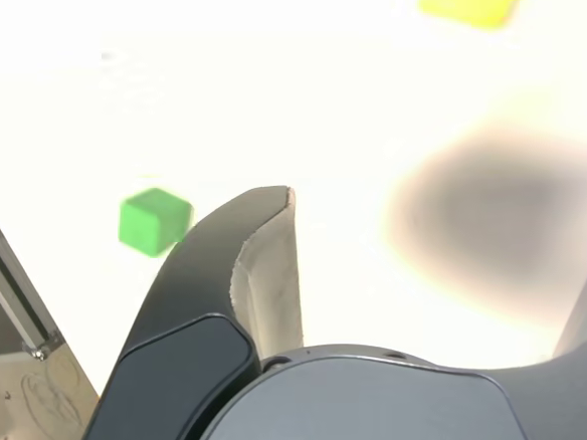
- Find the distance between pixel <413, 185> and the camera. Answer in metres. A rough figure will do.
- 0.26 m.
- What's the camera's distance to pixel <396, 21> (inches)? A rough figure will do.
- 9 in.
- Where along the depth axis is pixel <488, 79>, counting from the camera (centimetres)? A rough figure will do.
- 22 cm.
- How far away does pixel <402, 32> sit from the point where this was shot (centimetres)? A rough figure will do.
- 23 cm.
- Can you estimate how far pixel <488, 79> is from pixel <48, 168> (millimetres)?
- 386 mm.
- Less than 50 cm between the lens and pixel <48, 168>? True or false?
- True.
